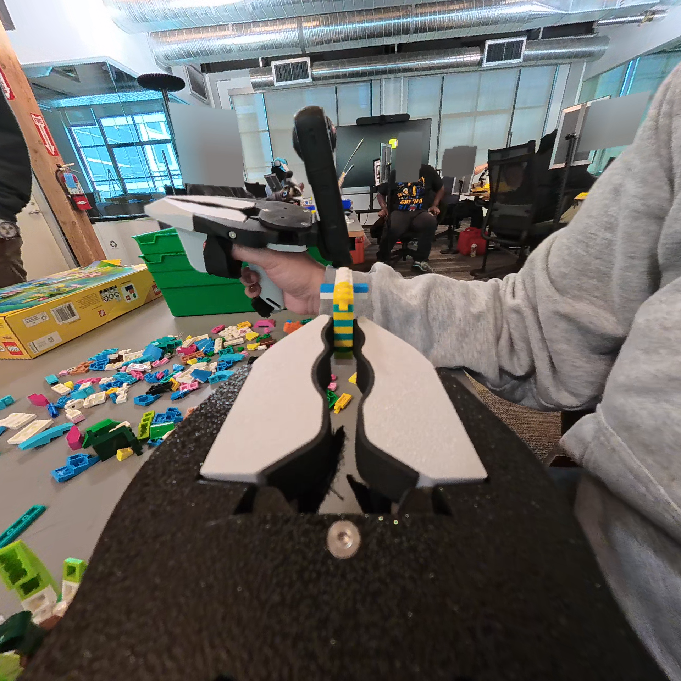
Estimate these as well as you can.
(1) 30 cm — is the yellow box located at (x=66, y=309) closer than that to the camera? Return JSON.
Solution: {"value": false}
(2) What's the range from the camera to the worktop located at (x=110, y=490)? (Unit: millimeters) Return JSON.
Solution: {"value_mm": 190}
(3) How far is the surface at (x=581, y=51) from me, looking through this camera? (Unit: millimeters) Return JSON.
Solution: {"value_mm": 4557}
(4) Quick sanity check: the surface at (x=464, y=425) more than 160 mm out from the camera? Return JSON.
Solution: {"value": false}
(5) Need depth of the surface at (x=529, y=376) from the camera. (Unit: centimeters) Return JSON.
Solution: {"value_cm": 28.9}
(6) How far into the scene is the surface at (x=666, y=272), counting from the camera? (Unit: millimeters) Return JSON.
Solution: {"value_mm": 188}
